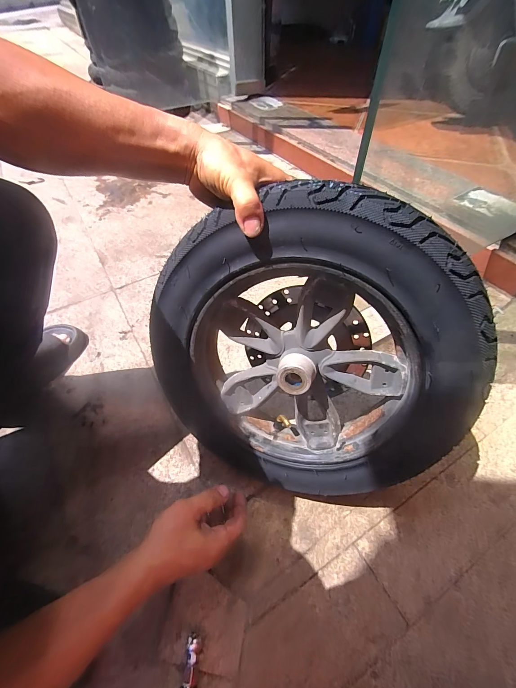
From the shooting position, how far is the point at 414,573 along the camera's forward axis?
40.0cm

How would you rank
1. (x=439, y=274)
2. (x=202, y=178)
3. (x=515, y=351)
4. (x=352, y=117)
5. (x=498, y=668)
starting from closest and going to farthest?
(x=439, y=274) → (x=202, y=178) → (x=498, y=668) → (x=515, y=351) → (x=352, y=117)

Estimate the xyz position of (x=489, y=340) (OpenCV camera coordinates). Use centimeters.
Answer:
(21.4, -0.4, 27.9)

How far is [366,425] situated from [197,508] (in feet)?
0.740

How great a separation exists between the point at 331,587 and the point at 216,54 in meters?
2.059

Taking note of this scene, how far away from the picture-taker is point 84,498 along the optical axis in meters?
0.469

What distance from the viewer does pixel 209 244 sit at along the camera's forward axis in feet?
1.017

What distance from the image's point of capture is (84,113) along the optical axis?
258 millimetres

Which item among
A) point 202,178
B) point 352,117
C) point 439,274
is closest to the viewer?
point 439,274

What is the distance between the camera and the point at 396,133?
3.629 feet

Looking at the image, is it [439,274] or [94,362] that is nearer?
[439,274]

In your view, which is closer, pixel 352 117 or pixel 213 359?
pixel 213 359

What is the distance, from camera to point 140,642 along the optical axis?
1.200 feet

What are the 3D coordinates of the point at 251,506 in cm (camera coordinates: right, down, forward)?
(-1.1, 24.5, 45.7)

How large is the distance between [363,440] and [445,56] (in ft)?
4.403

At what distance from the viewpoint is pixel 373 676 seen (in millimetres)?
341

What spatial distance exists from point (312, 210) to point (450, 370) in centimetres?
20.2

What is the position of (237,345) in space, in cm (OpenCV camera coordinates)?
(-4.3, 0.3, 64.6)

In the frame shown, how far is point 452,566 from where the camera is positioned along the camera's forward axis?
40.1cm

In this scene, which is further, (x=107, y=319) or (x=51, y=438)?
(x=107, y=319)

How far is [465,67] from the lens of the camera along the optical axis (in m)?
0.972

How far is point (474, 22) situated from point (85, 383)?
1.417m

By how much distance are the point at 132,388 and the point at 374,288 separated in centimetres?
48.5
